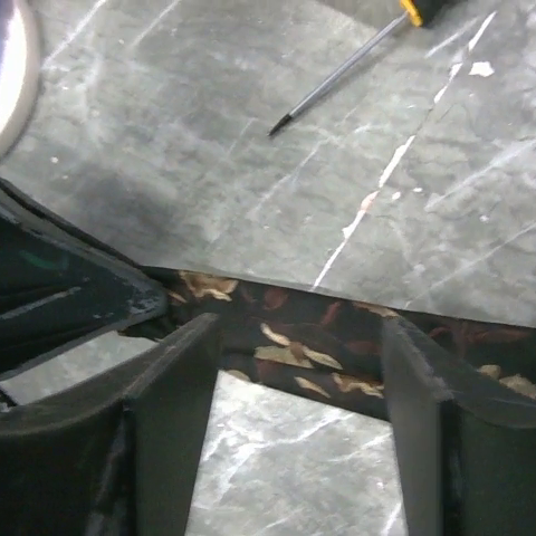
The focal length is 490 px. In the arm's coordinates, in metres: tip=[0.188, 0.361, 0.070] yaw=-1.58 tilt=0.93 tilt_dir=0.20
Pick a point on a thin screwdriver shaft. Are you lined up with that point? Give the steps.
Thin screwdriver shaft: pixel (348, 64)
Going straight down, the gripper lands at: (345, 314)
Offset right in the picture ≈ 0.003 m
Offset up in the picture ≈ 0.105 m
Picture right, in the arm's axes = (cos(yaw), sin(yaw)) = (cos(-1.58), sin(-1.58)) = (-0.009, -1.000)
Picture up, in the arm's axes = (-sin(yaw), cos(yaw)) = (1.000, -0.009)
Move = offset right × picture right + offset up × picture up = 0.003 × (-0.009, -1.000) + 0.105 × (1.000, -0.009) = (0.105, -0.004) m
New position = tip + move = (0.188, 0.361) + (0.105, -0.004) = (0.293, 0.357) m
Distance to move = √(0.105² + (-0.004)²) = 0.105 m
Lined up (within 0.02 m)? 0.105 ≥ 0.02, so no
